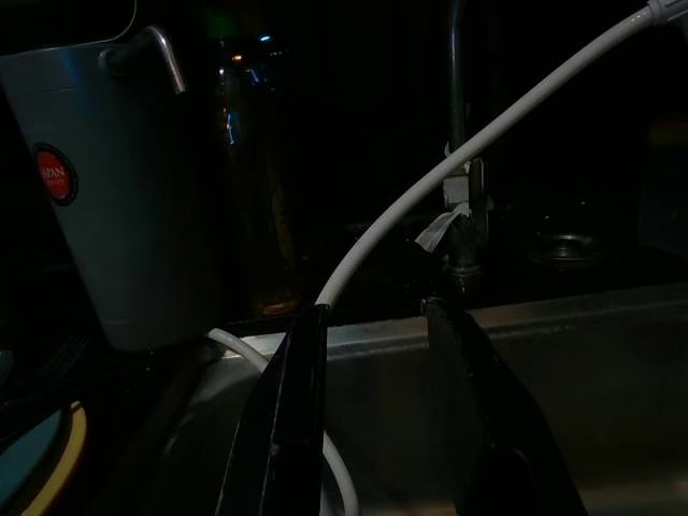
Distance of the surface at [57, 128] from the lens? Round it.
The camera is 30 centimeters from the surface at [57, 128].
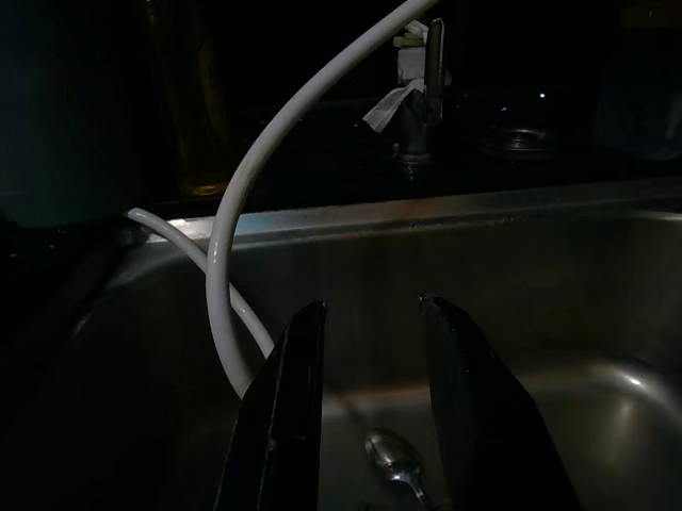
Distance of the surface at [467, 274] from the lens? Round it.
The camera is 37 centimeters from the surface at [467, 274].
